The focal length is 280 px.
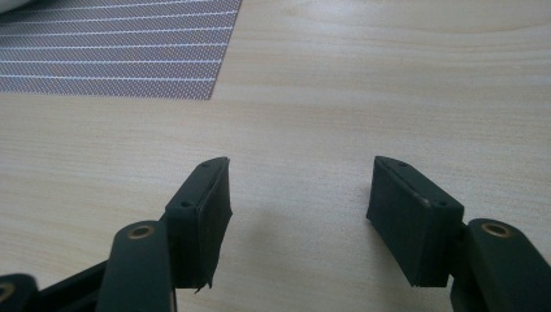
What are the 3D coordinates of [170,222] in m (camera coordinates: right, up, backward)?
(-0.024, -0.016, -0.065)

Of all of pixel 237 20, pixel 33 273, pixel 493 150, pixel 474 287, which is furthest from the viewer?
pixel 237 20

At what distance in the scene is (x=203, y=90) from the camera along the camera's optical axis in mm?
159

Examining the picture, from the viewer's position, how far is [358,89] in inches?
5.49

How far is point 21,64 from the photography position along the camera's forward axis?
0.202 metres

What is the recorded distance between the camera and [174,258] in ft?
0.220

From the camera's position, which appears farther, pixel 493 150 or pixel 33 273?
pixel 33 273

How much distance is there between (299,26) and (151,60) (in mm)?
94

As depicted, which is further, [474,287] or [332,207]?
[332,207]

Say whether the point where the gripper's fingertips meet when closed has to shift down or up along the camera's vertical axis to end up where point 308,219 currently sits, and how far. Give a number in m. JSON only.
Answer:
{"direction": "down", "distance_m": 0.021}

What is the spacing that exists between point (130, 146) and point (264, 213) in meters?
0.087

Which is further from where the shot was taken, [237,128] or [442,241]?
[237,128]

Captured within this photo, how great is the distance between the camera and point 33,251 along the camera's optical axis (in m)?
0.145

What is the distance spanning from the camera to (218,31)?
0.568 ft

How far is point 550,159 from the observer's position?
11.1cm

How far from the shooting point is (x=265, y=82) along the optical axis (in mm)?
152

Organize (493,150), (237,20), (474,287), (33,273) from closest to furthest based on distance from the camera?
(474,287) → (493,150) → (33,273) → (237,20)

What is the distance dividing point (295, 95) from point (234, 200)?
0.201ft

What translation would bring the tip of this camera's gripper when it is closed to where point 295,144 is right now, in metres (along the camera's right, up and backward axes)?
(0.001, 0.012, -0.023)

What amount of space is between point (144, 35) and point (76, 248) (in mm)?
135

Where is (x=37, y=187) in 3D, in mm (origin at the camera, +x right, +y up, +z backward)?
(-135, -18, -159)

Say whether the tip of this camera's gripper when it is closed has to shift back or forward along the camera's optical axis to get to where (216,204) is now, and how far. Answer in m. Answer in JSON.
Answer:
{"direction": "back", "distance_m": 0.034}

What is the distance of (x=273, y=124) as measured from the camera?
14.2 centimetres

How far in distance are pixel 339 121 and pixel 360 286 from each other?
0.072m

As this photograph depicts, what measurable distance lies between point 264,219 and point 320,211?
0.082 feet

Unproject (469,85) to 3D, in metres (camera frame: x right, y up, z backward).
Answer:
(0.089, 0.032, -0.128)

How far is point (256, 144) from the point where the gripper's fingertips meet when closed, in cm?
3.5
